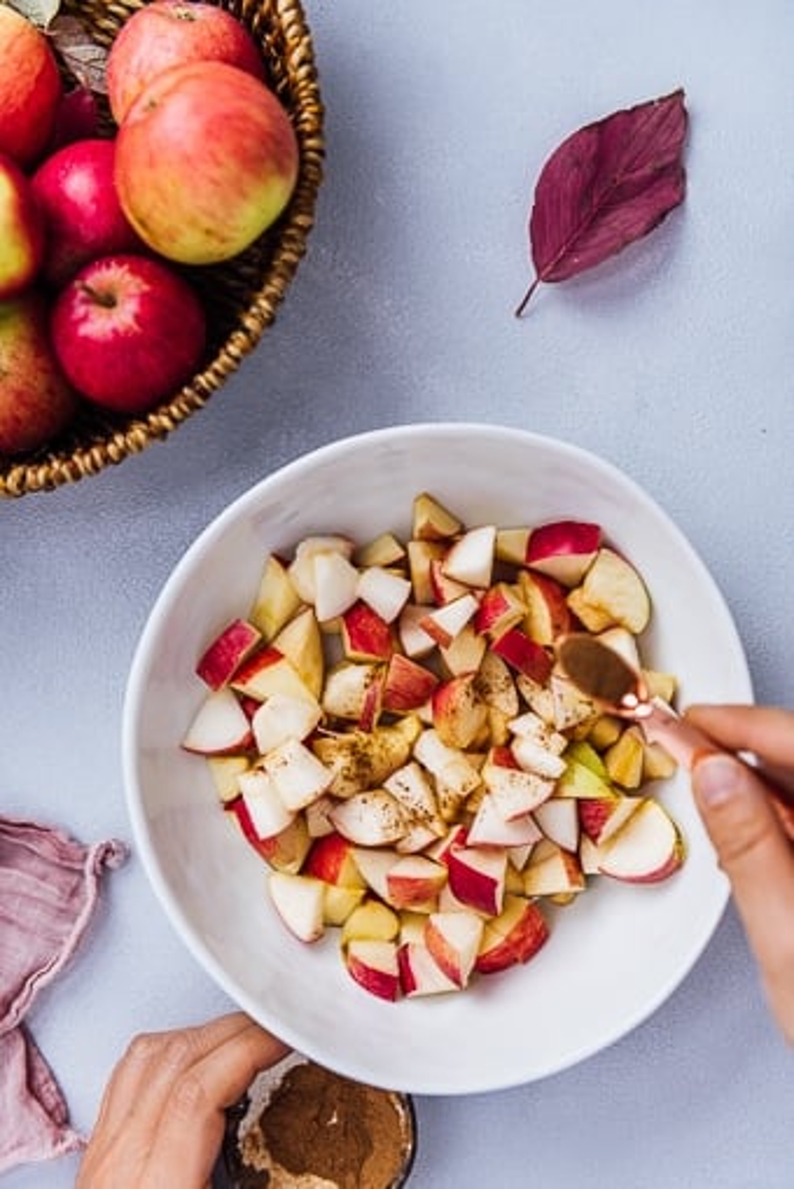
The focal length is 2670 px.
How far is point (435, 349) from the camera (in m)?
1.072
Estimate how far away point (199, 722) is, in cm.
105.4
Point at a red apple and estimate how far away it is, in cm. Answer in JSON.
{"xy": [204, 162], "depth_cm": 96.5}
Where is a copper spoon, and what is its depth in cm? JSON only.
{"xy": [629, 697], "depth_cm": 93.0}
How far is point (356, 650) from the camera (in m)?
1.046
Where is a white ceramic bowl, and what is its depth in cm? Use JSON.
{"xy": [227, 872], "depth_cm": 105.7}
